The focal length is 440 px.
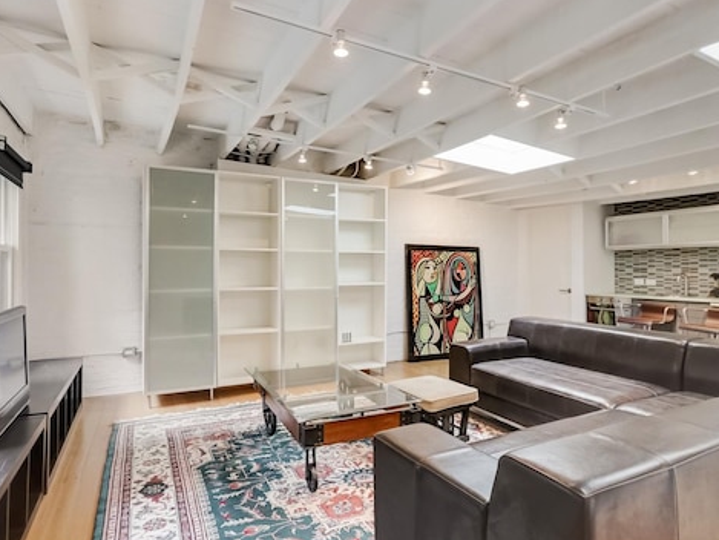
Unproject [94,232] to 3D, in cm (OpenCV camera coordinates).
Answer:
(-258, -37, 454)

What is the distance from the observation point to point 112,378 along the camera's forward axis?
4.66 meters

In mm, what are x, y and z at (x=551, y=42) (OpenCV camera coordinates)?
(1019, -1203, 2287)

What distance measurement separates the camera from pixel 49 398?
2932 millimetres

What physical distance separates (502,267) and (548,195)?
1.41m

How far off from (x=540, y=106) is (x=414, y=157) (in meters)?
1.87

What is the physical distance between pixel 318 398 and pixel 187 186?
2.67 metres

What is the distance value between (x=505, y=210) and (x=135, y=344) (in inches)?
220

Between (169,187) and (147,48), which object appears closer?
(147,48)

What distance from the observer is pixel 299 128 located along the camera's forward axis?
425cm

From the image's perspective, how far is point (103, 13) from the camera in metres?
2.55

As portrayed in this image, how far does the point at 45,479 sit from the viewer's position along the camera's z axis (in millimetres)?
2607

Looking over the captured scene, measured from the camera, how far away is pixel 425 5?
228 centimetres

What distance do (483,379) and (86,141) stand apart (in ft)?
14.3

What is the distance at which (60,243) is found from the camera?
4414 mm

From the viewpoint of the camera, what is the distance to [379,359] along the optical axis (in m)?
5.64

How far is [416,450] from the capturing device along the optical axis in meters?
1.64

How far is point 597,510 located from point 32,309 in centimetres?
488

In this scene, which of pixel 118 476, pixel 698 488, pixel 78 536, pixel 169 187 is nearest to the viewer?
pixel 698 488

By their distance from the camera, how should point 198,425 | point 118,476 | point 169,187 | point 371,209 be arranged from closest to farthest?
point 118,476 → point 198,425 → point 169,187 → point 371,209

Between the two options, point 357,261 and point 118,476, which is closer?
point 118,476

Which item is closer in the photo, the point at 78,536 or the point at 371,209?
the point at 78,536

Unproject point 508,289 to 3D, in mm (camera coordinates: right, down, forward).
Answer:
(2471, 317, 7170)
